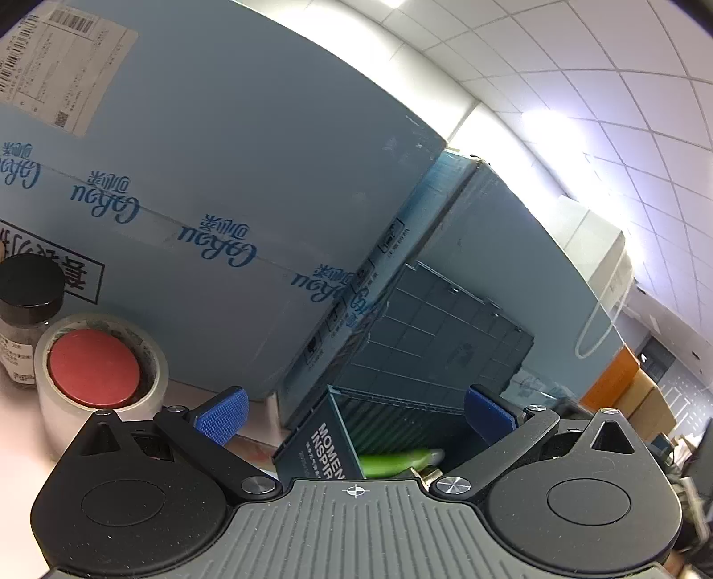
camera proximity the spot at pixel 378,131 vs the spot at pixel 586,168 ... The spot at pixel 378,131.
camera proximity the spot at pixel 625,322 vs the spot at pixel 163,307 ... The spot at pixel 163,307.
camera proximity the spot at pixel 571,79 vs the spot at pixel 533,185 ... The spot at pixel 571,79.
depth of the spot at pixel 369,426 ... 0.26m.
the spot at pixel 163,307 / the spot at pixel 533,185 distance ... 4.66m.
range the spot at pixel 625,322 to the spot at pixel 571,79 ... 5.08m.
real distance the spot at pixel 378,131 to the spot at pixel 369,426 ... 0.22m.
